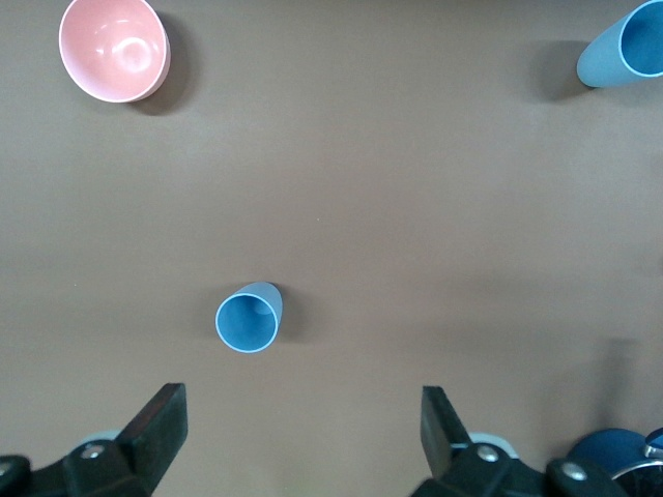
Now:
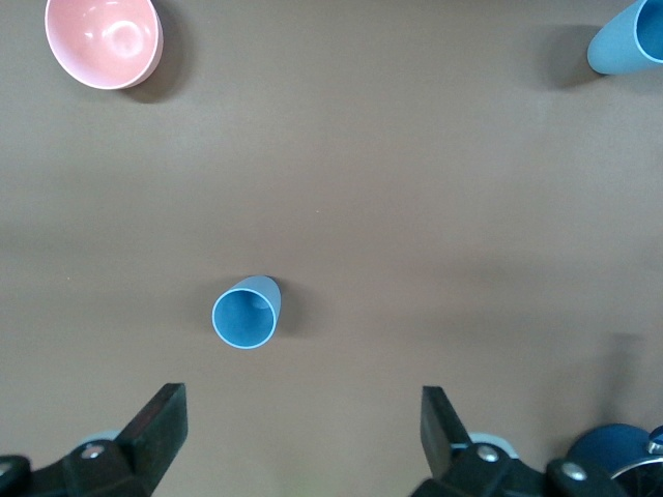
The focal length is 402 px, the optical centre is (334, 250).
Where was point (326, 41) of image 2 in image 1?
[326, 57]
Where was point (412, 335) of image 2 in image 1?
[411, 341]
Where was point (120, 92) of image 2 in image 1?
[128, 105]
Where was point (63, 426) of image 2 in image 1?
[67, 431]
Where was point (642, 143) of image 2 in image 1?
[632, 153]
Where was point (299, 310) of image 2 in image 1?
[300, 315]
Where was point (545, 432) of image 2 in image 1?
[543, 437]
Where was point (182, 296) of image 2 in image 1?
[186, 302]
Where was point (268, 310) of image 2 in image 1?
[271, 315]
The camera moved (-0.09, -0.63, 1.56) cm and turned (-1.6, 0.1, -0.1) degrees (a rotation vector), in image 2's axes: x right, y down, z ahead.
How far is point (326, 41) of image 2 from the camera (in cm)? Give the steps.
Match in image 1: (326, 57)
Lens distortion: small
With the camera's turn undone = (326, 57) rotated by (1.6, -0.1, 0.1) degrees = (326, 43)
Shift in y = 43 - 41 = 2 px, too small to triangulate
Estimated depth ≈ 51.9 cm
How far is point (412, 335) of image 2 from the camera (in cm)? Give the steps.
Match in image 1: (411, 341)
Lens distortion: small
With the camera's turn undone = (411, 341) rotated by (1.6, -0.1, 0.1) degrees = (410, 329)
Shift in y = 329 - 335 = -6 px, too small to triangulate
Estimated depth ≈ 59.8 cm
